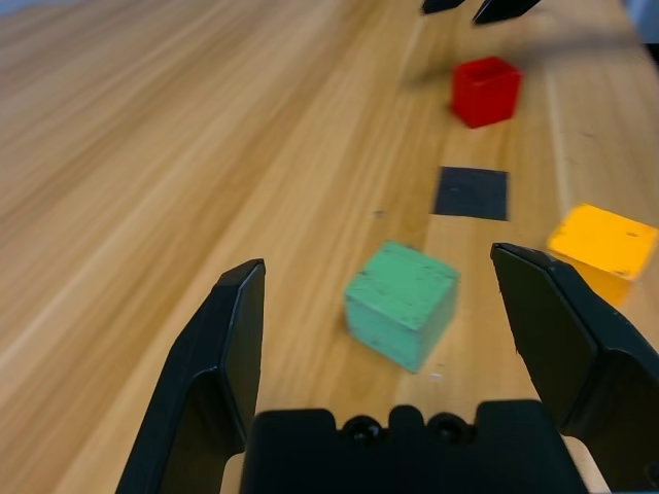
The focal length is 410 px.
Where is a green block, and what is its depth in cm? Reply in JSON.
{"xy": [401, 304], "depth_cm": 18.0}
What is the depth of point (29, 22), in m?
0.763
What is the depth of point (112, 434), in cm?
19.1
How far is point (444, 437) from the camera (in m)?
0.059
